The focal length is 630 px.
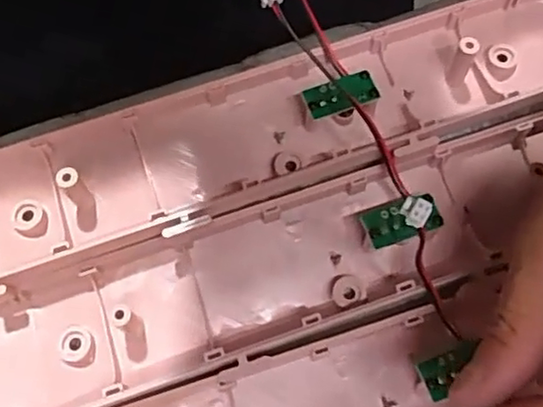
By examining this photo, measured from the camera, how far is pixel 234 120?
26.3 centimetres

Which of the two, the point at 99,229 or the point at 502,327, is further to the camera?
the point at 99,229

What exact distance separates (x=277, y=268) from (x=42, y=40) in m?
0.21

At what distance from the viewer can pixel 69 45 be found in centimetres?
36.3

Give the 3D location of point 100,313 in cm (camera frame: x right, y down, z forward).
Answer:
(-6.7, 4.2, 25.2)

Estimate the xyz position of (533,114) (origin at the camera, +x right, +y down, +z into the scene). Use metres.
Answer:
(0.109, -0.038, 0.262)

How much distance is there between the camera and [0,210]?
250mm

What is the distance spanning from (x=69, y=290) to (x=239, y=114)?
98 millimetres

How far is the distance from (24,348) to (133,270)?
0.161 ft

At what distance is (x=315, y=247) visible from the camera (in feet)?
0.86

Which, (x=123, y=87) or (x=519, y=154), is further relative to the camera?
(x=123, y=87)

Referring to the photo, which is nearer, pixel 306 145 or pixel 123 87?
pixel 306 145

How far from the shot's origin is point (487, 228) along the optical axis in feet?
0.84

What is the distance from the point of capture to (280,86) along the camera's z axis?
0.27 meters

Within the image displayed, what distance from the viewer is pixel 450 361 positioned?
23.7 centimetres

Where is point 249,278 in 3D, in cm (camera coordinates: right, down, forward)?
(-0.9, 2.9, 25.8)

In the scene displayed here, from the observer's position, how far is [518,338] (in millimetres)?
185

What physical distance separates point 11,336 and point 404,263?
15.6 centimetres

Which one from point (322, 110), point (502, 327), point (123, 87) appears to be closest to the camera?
point (502, 327)

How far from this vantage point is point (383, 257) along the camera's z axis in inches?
10.41

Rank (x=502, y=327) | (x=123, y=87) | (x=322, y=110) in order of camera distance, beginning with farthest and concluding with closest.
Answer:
(x=123, y=87) → (x=322, y=110) → (x=502, y=327)

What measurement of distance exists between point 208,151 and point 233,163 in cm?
1.1

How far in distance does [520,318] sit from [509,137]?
105mm
